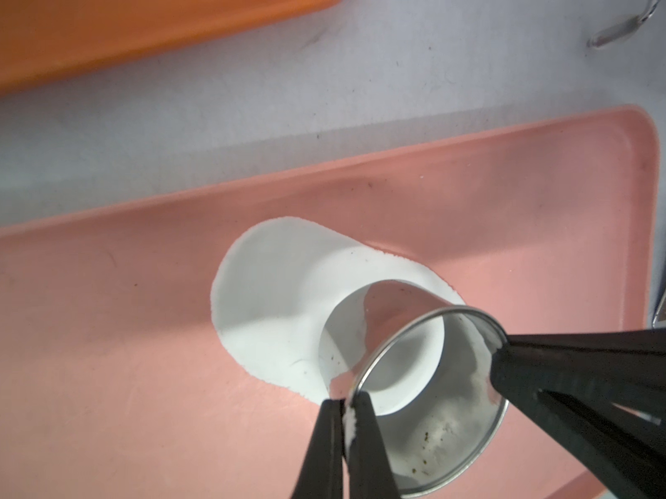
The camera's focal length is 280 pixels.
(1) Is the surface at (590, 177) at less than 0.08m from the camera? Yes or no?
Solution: no
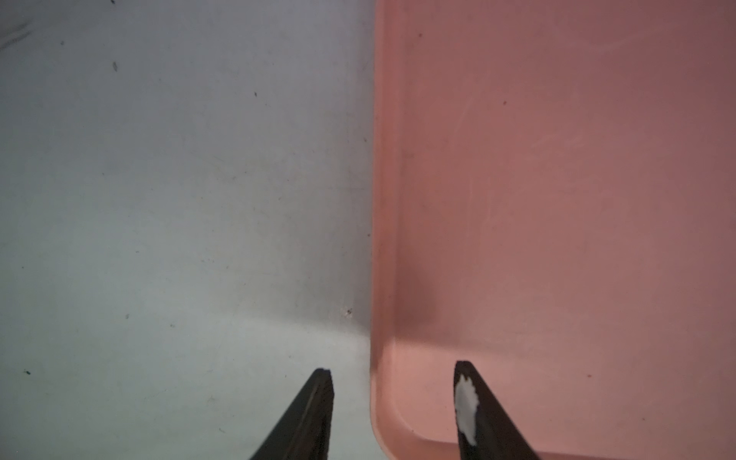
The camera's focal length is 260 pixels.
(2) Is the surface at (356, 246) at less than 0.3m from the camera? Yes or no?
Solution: yes
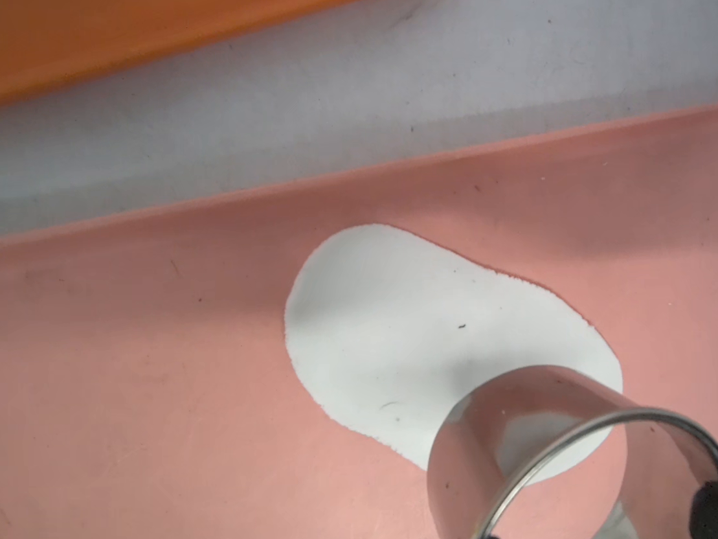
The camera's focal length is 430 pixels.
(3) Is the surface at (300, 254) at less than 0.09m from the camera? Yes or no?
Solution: no
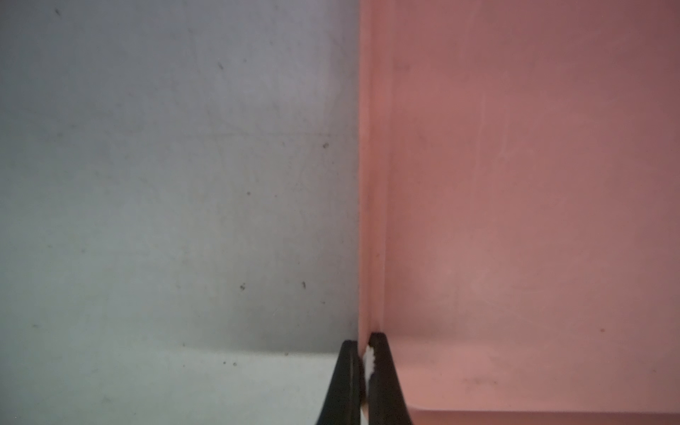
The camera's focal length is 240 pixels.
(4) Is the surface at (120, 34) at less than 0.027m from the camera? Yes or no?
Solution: no
